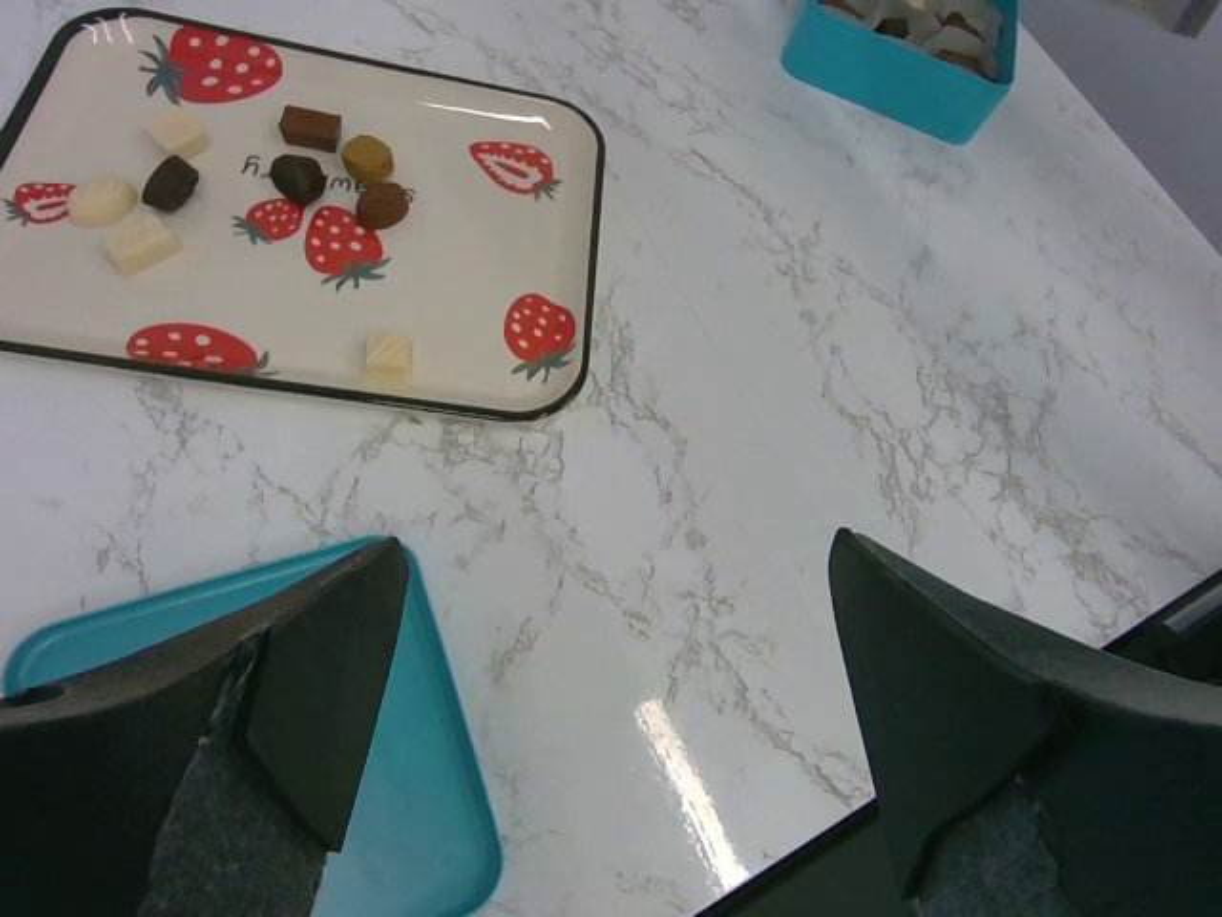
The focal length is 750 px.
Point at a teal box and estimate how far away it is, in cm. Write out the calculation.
Location: (875, 71)
Opposite edges: (787, 71), (1012, 71)
Size in the image = 1012 - 787 = 225 px
True size ≈ 19.1 cm
Distance from the camera = focal length × true size / size in the image = 750 × 19.1 / 225 = 63.7 cm
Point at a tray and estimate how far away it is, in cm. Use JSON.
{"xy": [499, 163], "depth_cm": 51.9}
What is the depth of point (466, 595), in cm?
39.7
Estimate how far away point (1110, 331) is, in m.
0.59
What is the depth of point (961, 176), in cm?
63.0
